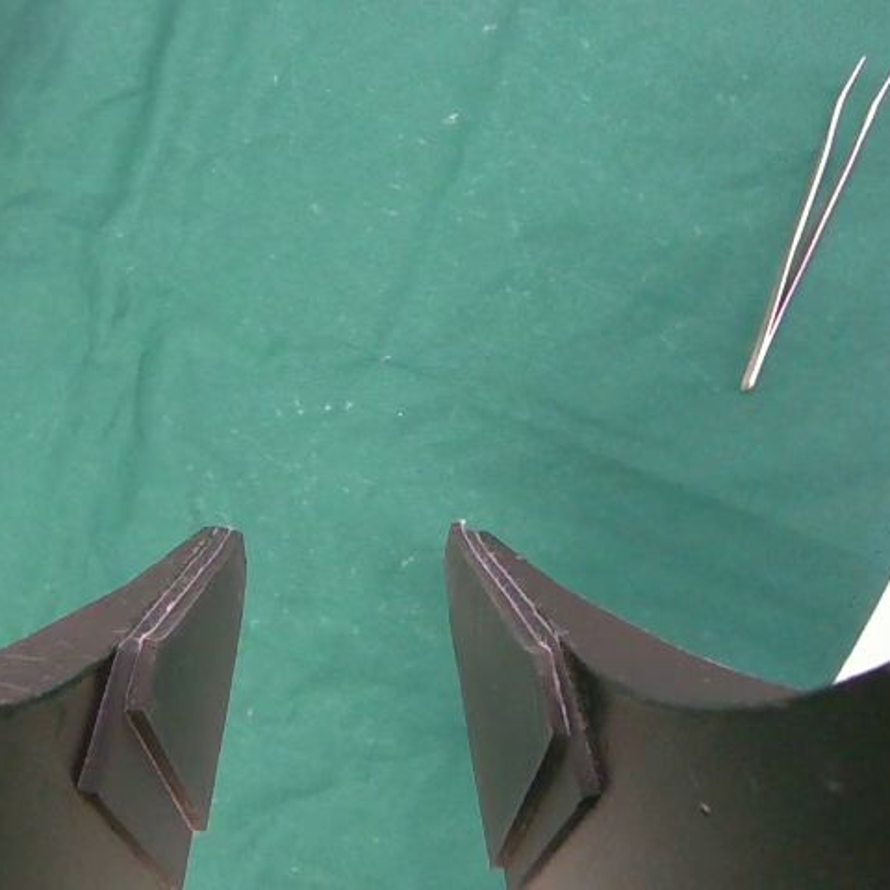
distance from fingertips to the green cloth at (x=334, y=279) - 177 millimetres
